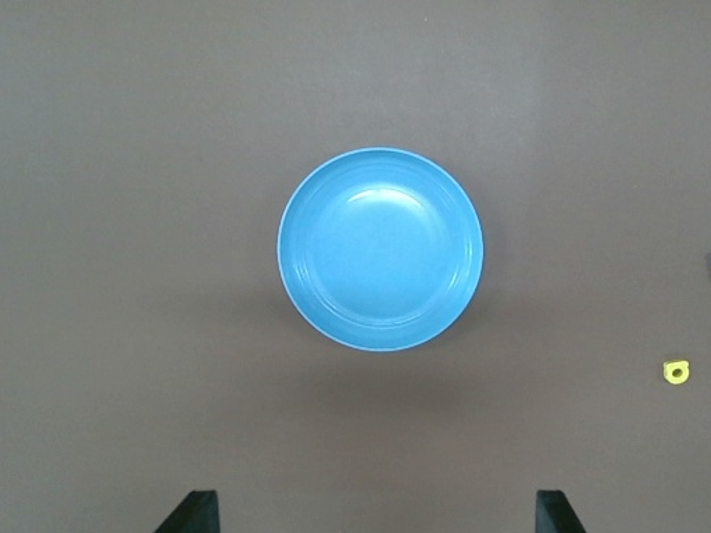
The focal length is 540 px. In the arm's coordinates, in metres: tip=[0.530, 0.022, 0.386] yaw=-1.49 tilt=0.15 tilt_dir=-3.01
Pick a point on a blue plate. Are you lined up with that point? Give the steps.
Blue plate: at (378, 231)
Where the gripper would land: (399, 271)
Offset right in the image ≈ -0.020 m
Offset up in the image ≈ 0.041 m
Image right, in the arm's axes = (cos(yaw), sin(yaw)) = (cos(-1.49), sin(-1.49)) = (0.081, -0.997)
Image up, in the arm's axes = (-sin(yaw), cos(yaw)) = (0.997, 0.081)
Move = offset right × image right + offset up × image up = -0.020 × (0.081, -0.997) + 0.041 × (0.997, 0.081) = (0.039, 0.023) m
Target = tip + move = (0.530, 0.022) + (0.039, 0.023) = (0.569, 0.045) m
Length of the move = √(0.039² + 0.023²) = 0.045 m
Lined up (within 0.02 m)? 0.045 ≥ 0.02, so no
